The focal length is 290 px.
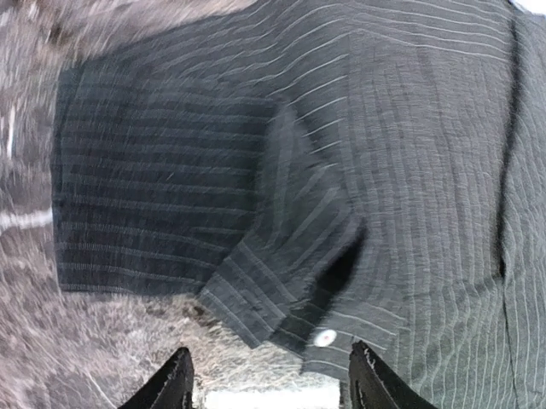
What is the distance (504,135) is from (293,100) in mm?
186

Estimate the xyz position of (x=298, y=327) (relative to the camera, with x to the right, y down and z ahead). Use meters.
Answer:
(0.018, 0.068, 0.153)

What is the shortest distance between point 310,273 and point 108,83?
176mm

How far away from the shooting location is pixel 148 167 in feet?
0.531

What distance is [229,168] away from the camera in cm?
16.6

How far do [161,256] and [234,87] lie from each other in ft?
0.369

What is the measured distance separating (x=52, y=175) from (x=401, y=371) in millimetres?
264

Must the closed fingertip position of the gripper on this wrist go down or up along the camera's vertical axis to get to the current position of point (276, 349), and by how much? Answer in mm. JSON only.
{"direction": "down", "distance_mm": 33}

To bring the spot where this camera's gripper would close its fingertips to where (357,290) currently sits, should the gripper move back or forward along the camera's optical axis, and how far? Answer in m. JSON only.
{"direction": "forward", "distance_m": 0.052}

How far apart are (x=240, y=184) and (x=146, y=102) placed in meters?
0.082

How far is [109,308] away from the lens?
15.7 cm

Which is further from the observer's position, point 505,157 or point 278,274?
point 505,157

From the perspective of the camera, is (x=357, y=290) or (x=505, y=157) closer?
(x=357, y=290)

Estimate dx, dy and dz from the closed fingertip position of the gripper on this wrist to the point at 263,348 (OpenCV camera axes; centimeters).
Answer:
(-0.4, 3.2, 7.0)

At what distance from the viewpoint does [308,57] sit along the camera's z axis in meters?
0.173

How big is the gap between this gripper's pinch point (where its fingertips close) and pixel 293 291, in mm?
56

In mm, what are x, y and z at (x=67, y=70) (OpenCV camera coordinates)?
(-148, -102, 169)

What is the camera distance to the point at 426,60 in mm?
186

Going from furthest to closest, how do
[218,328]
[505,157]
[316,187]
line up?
[505,157] > [218,328] > [316,187]

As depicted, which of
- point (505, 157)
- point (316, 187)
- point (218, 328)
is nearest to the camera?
point (316, 187)

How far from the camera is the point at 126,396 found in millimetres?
151

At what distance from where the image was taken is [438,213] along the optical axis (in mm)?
173

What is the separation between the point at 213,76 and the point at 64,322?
192 millimetres

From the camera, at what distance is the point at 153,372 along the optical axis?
0.506ft

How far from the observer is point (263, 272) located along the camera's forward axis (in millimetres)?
152

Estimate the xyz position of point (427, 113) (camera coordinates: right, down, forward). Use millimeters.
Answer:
(116, -66, 181)
